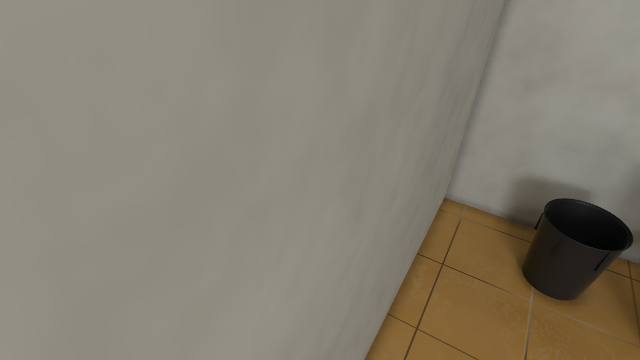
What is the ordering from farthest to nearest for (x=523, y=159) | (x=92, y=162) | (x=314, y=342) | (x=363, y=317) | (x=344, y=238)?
(x=523, y=159), (x=363, y=317), (x=314, y=342), (x=344, y=238), (x=92, y=162)

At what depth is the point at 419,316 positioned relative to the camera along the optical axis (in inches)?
43.90

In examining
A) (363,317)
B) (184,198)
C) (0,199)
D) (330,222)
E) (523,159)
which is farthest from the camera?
(523,159)

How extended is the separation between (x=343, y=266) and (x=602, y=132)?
3.867 feet

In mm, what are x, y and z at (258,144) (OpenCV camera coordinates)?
(-38, -22, 213)

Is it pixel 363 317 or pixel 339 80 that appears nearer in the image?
pixel 339 80

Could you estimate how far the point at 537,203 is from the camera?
1399mm

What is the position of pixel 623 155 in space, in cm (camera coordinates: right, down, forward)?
(101.9, -8.2, 116.7)

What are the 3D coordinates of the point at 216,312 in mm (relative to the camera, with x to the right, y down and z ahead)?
(-70, 89, 234)

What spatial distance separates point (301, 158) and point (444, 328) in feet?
3.375

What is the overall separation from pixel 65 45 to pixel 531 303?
139.4 centimetres

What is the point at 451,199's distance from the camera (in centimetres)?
159.5

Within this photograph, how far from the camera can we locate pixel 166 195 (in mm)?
163

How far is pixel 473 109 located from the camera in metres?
1.344

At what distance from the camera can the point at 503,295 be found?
1.187 m

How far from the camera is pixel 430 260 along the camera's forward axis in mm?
1303

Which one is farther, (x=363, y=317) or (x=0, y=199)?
(x=363, y=317)

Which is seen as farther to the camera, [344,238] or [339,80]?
[344,238]

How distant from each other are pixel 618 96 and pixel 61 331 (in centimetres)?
145.2

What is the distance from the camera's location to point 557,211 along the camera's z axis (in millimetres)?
1214

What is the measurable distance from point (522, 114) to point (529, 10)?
348 mm

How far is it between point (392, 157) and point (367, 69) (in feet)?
0.698

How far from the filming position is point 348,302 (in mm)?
576
